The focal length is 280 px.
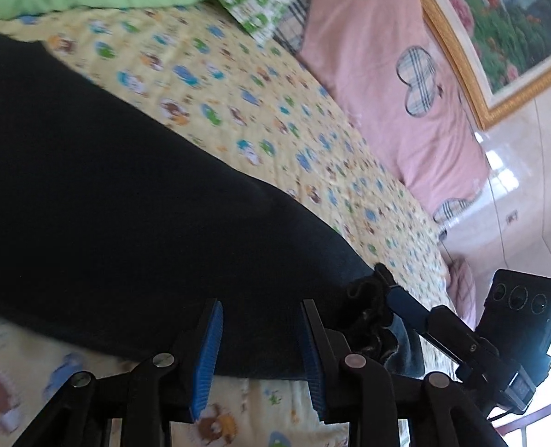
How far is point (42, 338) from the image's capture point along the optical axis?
8.5cm

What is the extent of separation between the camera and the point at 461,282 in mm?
1525

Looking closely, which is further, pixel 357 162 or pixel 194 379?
pixel 357 162

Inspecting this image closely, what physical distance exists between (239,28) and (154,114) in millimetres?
368

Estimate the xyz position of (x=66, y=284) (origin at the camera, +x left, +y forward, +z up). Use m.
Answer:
(0.090, 0.097, -0.026)

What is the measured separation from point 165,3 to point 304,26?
318mm

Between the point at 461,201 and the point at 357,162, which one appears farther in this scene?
the point at 461,201

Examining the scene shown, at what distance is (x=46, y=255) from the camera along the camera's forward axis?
0.300ft

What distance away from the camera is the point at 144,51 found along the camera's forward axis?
9.55 inches

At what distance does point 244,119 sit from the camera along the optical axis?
330 millimetres

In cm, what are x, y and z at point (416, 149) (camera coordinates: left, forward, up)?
(-43.9, 78.1, 23.0)

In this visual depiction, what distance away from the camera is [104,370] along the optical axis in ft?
0.334

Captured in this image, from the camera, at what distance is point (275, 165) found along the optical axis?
0.339 meters

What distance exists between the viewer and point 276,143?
1.214ft

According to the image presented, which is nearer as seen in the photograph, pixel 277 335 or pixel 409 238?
pixel 277 335

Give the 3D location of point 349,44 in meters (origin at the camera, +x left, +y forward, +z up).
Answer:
(-0.170, 0.530, 0.401)

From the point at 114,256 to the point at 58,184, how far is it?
0.146 ft

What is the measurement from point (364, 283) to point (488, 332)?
14.3 centimetres

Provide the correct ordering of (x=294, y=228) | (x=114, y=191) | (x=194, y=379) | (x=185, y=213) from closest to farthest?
(x=194, y=379)
(x=114, y=191)
(x=185, y=213)
(x=294, y=228)

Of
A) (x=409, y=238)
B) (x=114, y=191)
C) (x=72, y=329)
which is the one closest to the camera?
(x=72, y=329)

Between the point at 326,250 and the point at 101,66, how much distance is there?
10.53 inches

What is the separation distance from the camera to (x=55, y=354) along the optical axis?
3.42 inches

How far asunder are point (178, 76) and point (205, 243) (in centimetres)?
21.2
